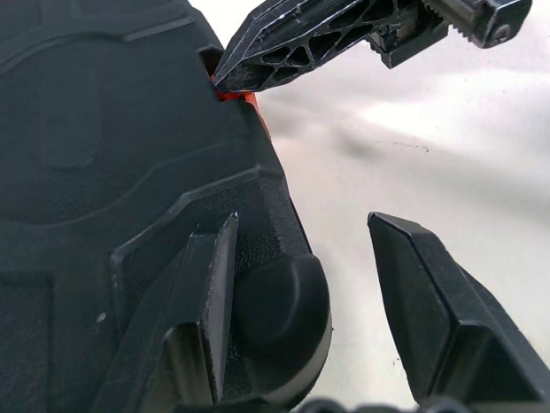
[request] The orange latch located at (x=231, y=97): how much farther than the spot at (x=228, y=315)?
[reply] 47 millimetres
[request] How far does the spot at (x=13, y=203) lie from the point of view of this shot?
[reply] 110 millimetres
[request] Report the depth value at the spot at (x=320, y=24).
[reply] 117 millimetres
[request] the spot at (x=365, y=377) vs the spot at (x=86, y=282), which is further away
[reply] the spot at (x=365, y=377)
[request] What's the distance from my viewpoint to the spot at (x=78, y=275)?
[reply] 96 millimetres
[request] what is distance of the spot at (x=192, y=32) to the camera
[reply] 152 millimetres
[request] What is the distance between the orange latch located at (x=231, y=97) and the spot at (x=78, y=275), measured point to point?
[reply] 81 millimetres
